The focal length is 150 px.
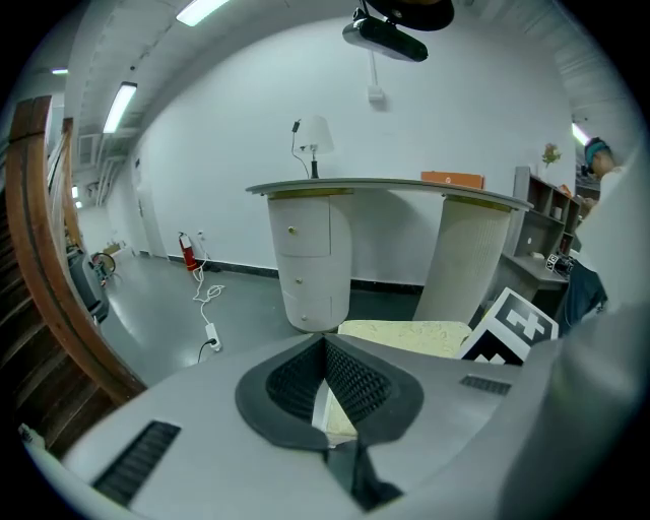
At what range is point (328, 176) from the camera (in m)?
0.913

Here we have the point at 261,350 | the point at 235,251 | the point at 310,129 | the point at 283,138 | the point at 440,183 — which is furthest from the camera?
the point at 235,251

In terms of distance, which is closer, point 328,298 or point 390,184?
point 390,184

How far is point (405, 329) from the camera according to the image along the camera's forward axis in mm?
311

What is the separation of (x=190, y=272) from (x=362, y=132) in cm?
217.8

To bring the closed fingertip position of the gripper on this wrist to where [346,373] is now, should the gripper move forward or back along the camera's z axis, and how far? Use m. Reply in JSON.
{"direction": "back", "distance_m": 0.031}

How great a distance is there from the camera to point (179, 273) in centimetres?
150.6

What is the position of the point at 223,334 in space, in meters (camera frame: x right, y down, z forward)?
(-0.605, 0.455, 0.793)

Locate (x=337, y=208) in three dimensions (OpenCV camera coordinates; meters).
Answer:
(0.054, -0.191, 0.550)

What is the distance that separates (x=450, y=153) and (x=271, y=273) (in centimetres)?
160.4

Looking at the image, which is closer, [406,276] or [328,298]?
[328,298]

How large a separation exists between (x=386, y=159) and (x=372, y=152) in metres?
0.095

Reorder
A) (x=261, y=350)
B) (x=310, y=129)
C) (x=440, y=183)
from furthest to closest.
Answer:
(x=310, y=129) → (x=440, y=183) → (x=261, y=350)

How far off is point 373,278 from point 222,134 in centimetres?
171.2

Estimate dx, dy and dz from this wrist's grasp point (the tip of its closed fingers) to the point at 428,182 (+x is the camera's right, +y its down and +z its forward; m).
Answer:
(0.285, -0.272, 0.245)

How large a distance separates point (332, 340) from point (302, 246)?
0.501m

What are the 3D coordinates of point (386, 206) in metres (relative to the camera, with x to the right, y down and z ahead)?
(0.392, -0.334, 0.887)

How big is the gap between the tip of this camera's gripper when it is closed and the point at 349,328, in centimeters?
26.4

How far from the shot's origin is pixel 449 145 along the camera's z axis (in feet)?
2.077

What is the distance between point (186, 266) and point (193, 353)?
159.6 centimetres

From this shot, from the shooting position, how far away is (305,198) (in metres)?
0.505

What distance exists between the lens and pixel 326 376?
0.320 feet

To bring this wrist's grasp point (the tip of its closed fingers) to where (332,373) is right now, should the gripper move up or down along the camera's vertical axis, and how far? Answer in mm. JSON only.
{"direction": "down", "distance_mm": 25}

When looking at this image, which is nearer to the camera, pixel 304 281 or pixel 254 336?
pixel 304 281

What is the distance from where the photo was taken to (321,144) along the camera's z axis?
65.5 centimetres

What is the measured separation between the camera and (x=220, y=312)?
3.173 ft

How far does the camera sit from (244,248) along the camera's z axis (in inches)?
52.63
